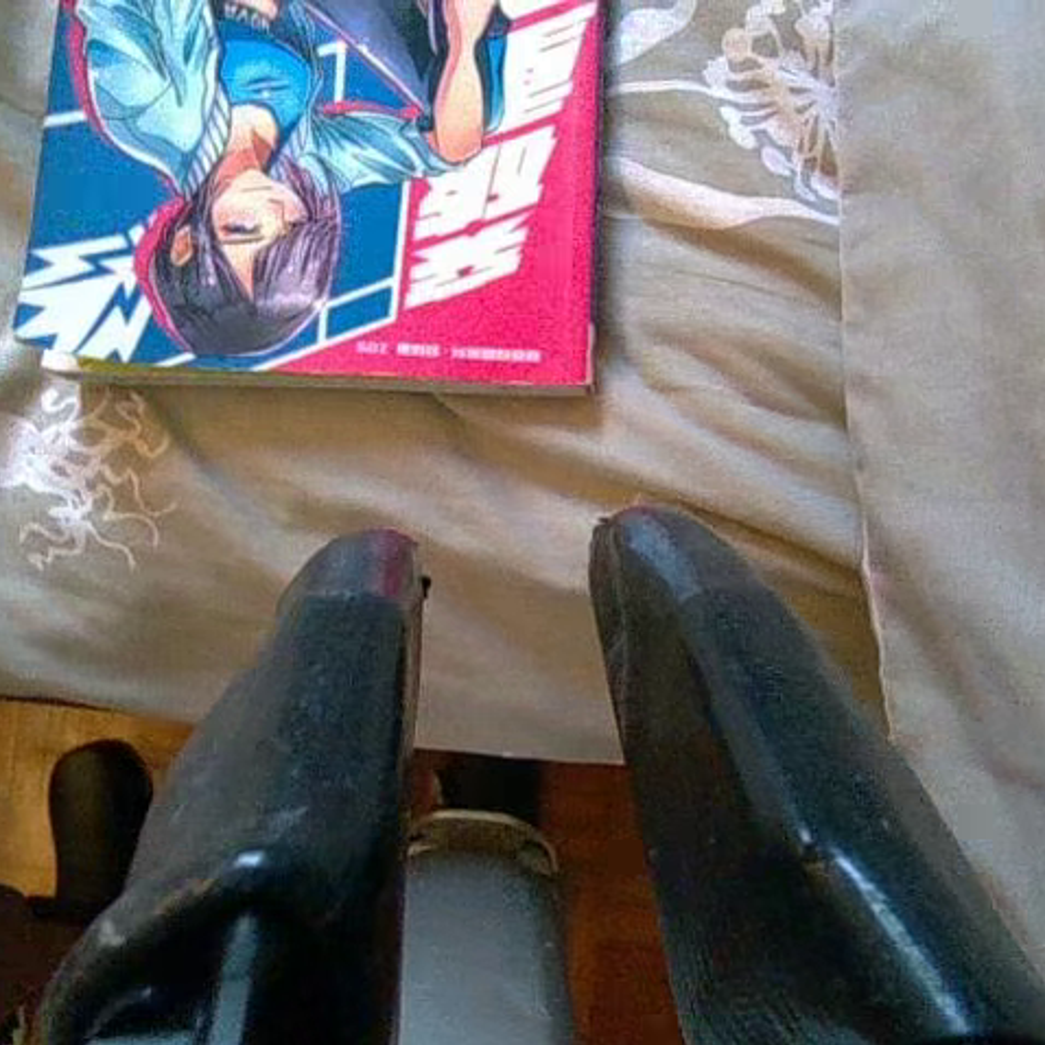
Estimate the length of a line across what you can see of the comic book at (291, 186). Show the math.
Physical size ≈ 15.4 cm
Endpoints: (36, 177), (593, 197)
Size in the image = sqrt((593 - 36)^2 + (197 - 177)^2) = 557 px
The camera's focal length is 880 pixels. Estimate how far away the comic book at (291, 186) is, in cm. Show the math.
Distance = focal length * physical size / size in the image = 880 * 15.4 / 557 = 24.3 cm
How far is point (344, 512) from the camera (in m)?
0.238
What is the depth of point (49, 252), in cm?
24.1
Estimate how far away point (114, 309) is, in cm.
23.7
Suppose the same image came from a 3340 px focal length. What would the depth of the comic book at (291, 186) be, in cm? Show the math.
Distance = focal length * physical size / size in the image = 3340 * 15.4 / 557 = 92.3 cm
